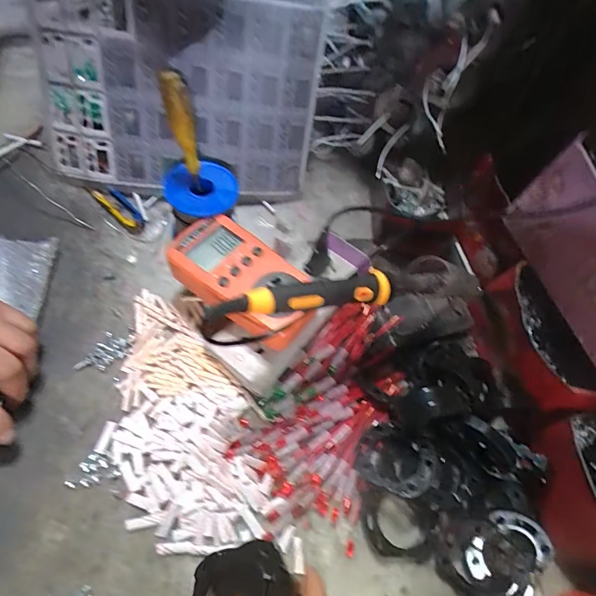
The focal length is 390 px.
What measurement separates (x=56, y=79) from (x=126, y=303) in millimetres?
218

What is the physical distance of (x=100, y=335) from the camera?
331mm

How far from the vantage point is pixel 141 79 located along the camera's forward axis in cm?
34.9

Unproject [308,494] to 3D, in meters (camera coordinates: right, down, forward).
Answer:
(0.008, 0.147, 0.291)

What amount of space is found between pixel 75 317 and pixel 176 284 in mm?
89

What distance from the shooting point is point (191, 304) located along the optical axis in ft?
1.17

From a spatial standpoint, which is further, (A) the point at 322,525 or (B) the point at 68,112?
(B) the point at 68,112

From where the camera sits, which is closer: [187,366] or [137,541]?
[137,541]

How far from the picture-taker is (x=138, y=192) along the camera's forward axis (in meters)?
0.41

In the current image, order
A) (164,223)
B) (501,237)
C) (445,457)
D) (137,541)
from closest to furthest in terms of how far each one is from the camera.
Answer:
1. (137,541)
2. (445,457)
3. (501,237)
4. (164,223)

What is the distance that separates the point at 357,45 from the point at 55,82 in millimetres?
296

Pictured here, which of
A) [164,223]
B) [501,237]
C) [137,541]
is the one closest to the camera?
[137,541]

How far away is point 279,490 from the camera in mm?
294

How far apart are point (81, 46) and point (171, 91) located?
114 millimetres

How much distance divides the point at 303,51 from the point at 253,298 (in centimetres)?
25.4

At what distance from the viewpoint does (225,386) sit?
12.78 inches

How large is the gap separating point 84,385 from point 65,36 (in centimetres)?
29.9

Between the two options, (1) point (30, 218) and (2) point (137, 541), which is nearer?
(2) point (137, 541)

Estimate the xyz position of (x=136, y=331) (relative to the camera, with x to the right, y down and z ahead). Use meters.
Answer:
(-0.141, 0.029, 0.338)

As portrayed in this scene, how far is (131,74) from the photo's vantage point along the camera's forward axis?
13.62 inches

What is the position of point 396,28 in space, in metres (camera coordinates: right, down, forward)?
(0.092, -0.253, 0.365)

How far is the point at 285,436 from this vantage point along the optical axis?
0.995 feet

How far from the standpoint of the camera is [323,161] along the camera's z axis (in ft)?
1.59
